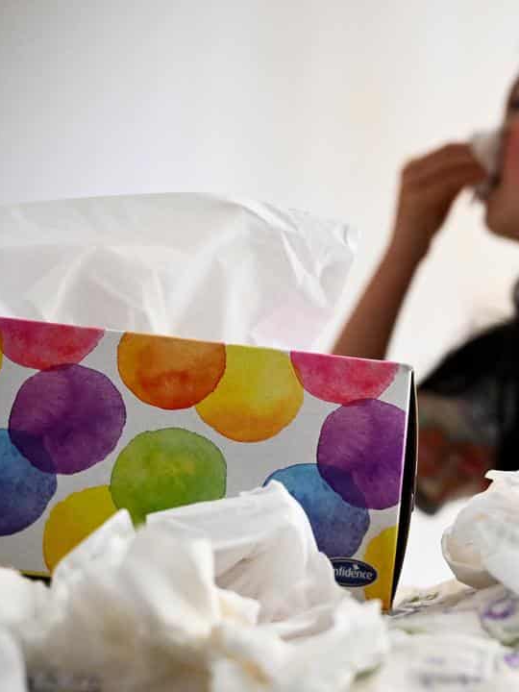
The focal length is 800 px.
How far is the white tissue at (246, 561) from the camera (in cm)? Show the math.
Opposite edges: (147, 519), (349, 599)
Actual size ≈ 7.4 cm
Apparent size = sqrt((349 - 147)^2 + (599 - 519)^2) = 217 px
Distance = focal length * actual size / apparent size = 800 * 7.4 / 217 = 27.3 cm
